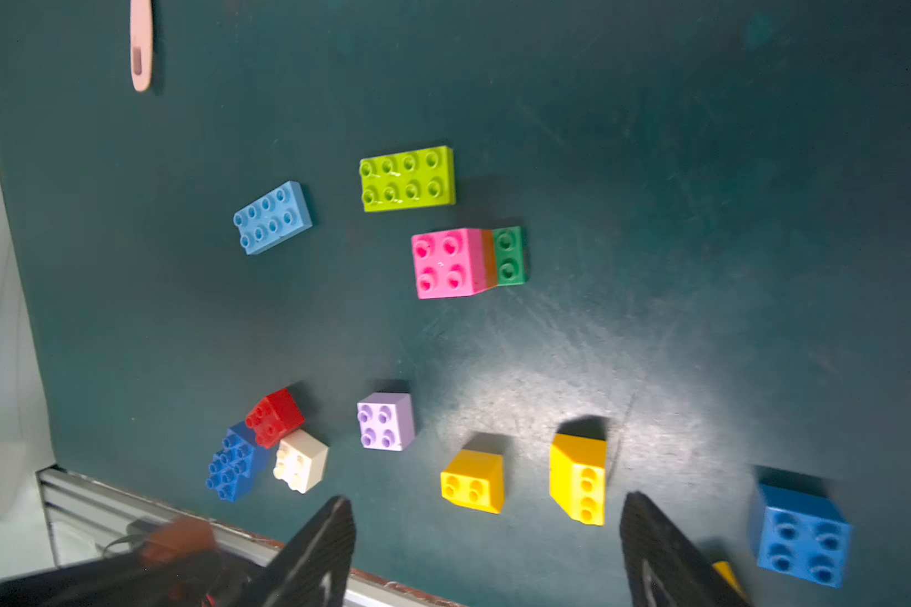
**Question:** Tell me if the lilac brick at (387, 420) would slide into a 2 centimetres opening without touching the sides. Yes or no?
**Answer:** No

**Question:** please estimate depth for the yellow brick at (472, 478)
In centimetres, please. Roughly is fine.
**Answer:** 23

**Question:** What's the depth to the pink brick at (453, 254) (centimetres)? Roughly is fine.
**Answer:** 19

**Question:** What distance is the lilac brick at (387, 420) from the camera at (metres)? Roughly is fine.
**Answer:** 0.25

